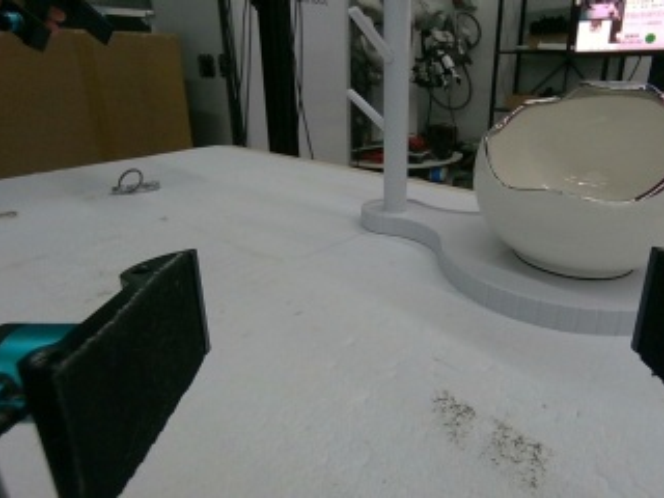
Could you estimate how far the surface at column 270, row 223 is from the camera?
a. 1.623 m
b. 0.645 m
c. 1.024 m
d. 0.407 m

d

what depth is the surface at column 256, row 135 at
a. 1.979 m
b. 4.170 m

a

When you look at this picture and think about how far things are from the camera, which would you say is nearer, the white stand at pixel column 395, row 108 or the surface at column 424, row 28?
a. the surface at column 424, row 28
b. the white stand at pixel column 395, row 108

b

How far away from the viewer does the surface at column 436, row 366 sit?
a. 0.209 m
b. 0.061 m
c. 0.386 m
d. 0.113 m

a

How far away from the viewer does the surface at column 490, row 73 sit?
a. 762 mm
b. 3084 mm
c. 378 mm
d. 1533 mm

b

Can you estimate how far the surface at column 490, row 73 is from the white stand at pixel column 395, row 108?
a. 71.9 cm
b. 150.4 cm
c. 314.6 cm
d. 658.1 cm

c

